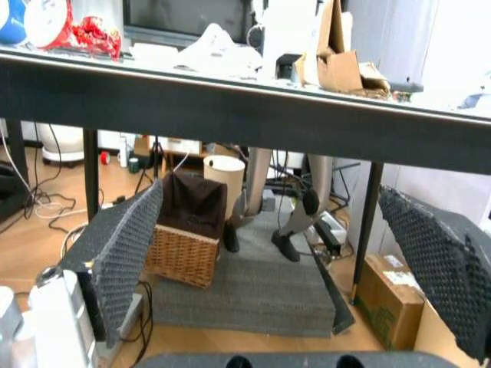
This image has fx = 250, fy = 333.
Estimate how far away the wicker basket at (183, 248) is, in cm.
96.4
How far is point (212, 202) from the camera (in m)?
1.361
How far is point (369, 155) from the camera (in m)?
0.267
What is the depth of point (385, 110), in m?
0.240
